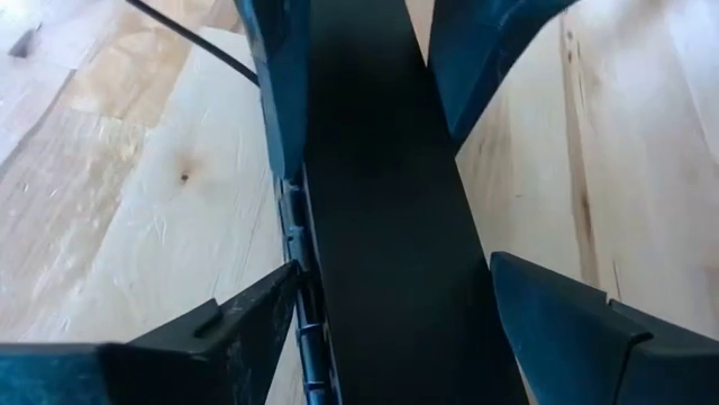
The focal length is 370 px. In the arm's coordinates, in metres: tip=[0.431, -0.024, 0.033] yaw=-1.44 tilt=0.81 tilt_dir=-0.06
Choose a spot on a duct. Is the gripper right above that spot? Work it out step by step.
Duct: at (382, 226)
Going straight down, the gripper lands at: (395, 269)
Gap right in the picture ~ -0.007 m
Gap up in the picture ~ 0.008 m
Picture right, in the arm's axes = (cos(yaw), sin(yaw)) = (cos(-1.44), sin(-1.44)) = (0.130, -0.991)
Picture up, in the arm's axes = (-sin(yaw), cos(yaw)) = (0.991, 0.130)
Move = gap right * picture right + gap up * picture up = -0.007 * (0.130, -0.991) + 0.008 * (0.991, 0.130) = (0.007, 0.008) m
Target = tip + move = (0.431, -0.024) + (0.007, 0.008) = (0.438, -0.016) m
Distance to move = sqrt(0.007**2 + 0.008**2) = 0.011 m
Lined up (within 0.02 m)? 0.011 < 0.02, so yes
